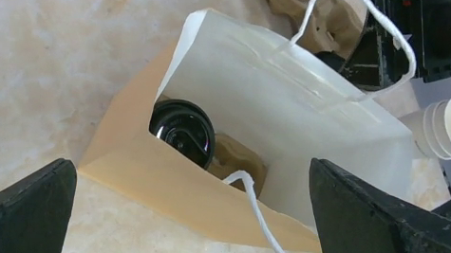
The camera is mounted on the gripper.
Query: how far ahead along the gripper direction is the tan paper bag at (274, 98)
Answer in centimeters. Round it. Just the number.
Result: 18
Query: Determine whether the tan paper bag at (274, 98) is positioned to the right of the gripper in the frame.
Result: Yes
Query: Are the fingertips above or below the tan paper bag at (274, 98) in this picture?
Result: Below
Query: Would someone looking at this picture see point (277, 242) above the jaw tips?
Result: No
